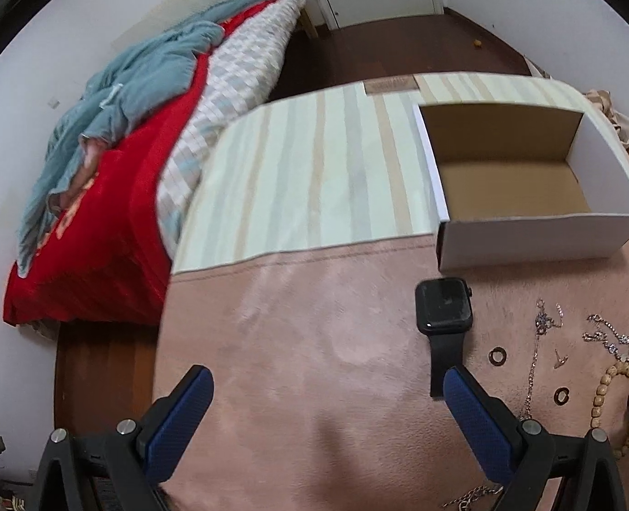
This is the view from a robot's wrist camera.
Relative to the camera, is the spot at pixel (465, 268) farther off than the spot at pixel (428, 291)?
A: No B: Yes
B
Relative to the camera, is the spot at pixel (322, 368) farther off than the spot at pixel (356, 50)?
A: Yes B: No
B
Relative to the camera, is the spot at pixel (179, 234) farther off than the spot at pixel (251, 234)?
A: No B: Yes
B
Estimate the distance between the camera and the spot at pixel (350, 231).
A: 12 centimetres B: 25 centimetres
B
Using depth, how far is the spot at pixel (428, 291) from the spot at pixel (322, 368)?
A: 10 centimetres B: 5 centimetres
A
